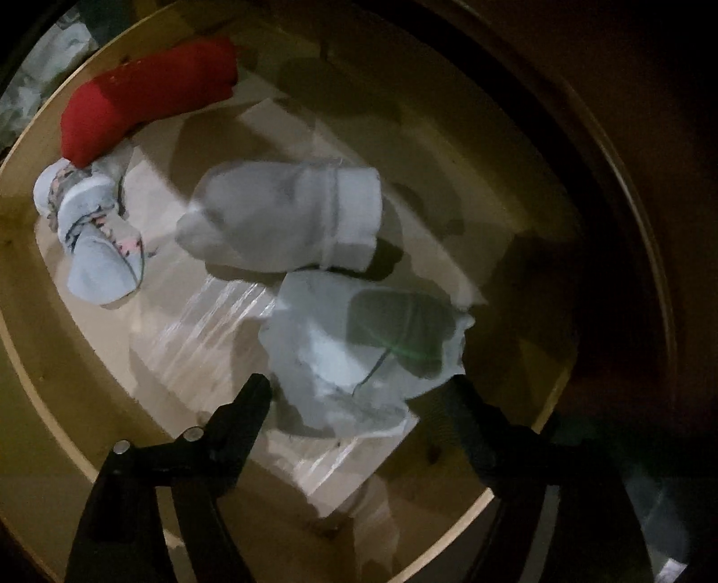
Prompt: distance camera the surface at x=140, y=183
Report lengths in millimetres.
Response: around 137 mm

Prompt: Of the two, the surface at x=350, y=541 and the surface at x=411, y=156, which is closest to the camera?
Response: the surface at x=350, y=541

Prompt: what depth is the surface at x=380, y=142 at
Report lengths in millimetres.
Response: around 177 mm

